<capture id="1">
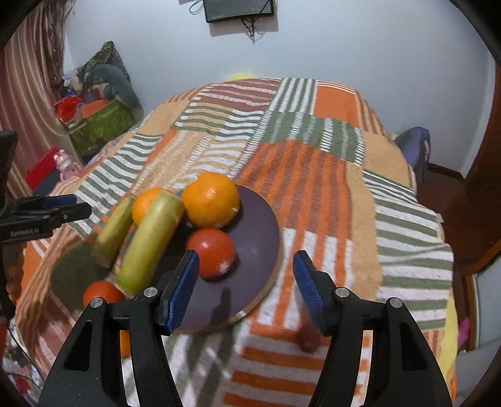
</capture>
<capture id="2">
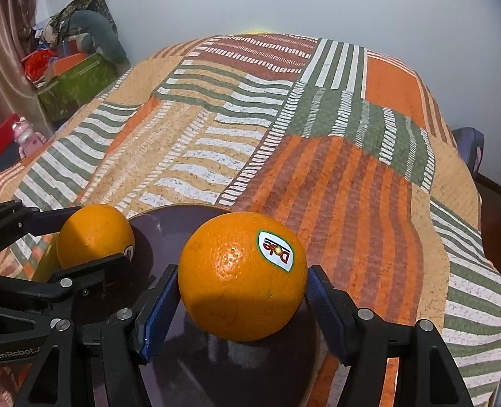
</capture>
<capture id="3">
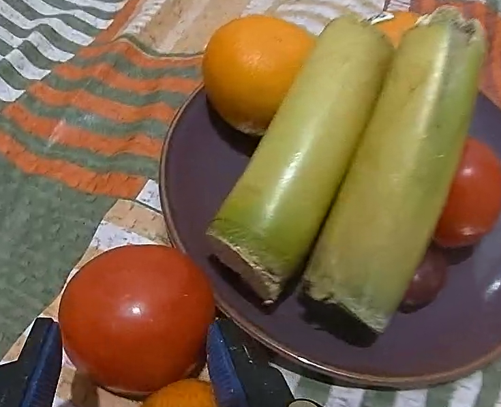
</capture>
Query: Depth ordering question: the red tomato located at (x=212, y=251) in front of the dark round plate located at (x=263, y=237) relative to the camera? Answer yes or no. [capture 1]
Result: yes
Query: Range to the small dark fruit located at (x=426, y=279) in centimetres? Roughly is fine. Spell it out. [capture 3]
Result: fifteen centimetres
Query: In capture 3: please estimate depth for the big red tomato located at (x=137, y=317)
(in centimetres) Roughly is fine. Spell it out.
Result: eleven centimetres
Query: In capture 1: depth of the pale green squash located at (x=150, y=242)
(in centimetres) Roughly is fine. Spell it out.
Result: sixteen centimetres
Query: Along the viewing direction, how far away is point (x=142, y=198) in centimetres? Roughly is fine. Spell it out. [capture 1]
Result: twenty-one centimetres
